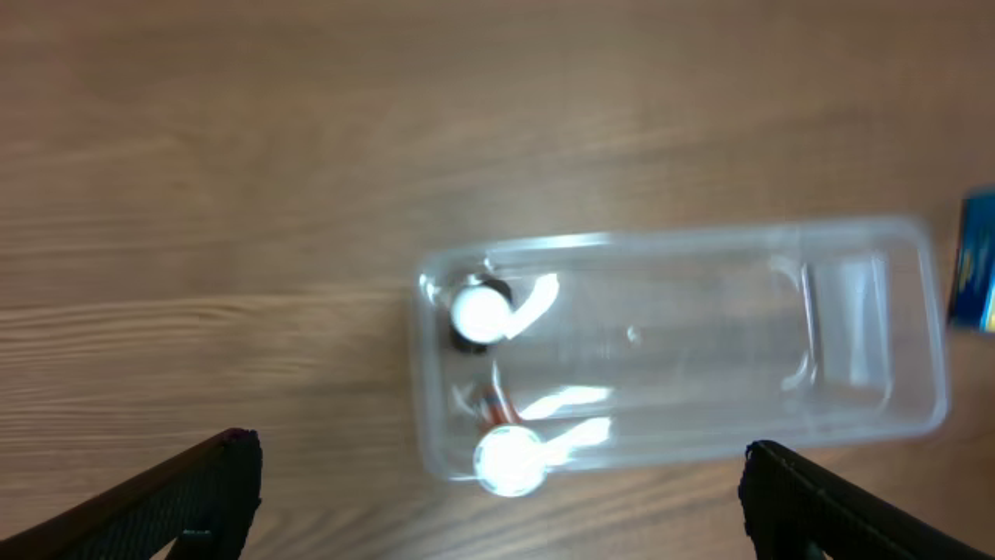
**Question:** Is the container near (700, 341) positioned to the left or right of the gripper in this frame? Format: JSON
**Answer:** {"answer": "right"}

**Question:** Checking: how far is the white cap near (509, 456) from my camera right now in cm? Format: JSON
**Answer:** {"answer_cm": 24.0}

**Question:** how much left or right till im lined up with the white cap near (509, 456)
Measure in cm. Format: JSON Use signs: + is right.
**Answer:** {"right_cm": 0.5}

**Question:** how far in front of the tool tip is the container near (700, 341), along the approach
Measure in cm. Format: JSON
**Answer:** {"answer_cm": 26.6}

